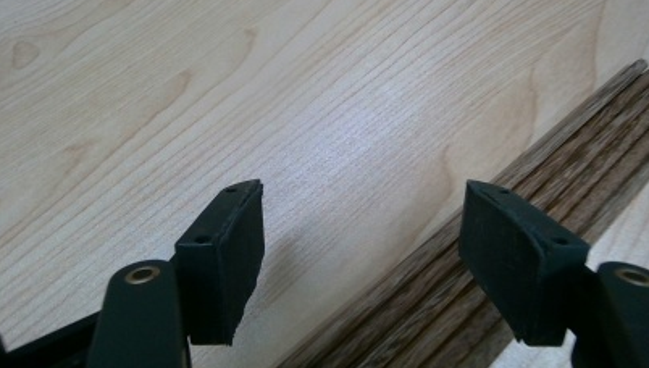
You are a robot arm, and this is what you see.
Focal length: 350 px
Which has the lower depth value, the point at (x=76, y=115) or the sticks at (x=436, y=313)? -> The sticks at (x=436, y=313), I think.
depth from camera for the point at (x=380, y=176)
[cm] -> 12.5 centimeters.
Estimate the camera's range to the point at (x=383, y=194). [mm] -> Approximately 123 millimeters.
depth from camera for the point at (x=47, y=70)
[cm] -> The camera is 14.8 centimeters from the point at (x=47, y=70).
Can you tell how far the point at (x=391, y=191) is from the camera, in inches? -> It's 4.9 inches away.
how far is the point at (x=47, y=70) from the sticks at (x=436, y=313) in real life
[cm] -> I get 17.9 centimeters.
